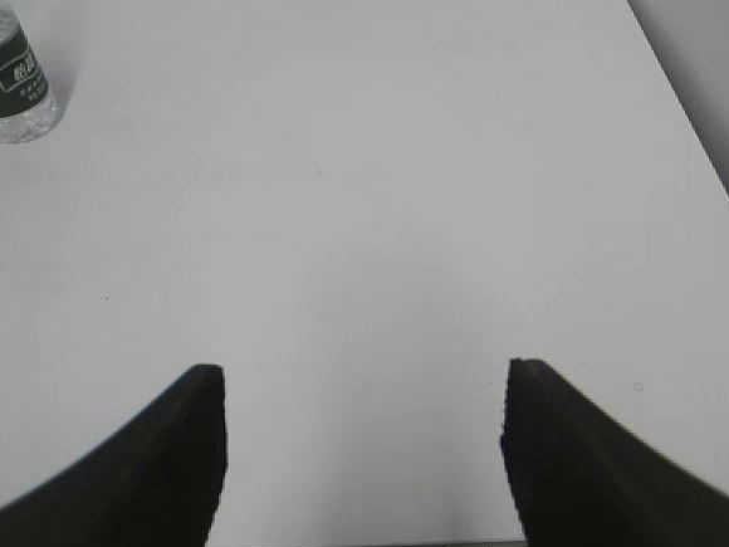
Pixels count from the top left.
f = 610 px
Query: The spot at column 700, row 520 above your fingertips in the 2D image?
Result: No.
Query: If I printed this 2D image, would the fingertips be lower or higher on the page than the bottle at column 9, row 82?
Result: The fingertips are lower in the 2D image.
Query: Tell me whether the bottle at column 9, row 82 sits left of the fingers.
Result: yes
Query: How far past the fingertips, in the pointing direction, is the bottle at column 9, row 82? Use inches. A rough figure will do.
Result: 14 inches or so.
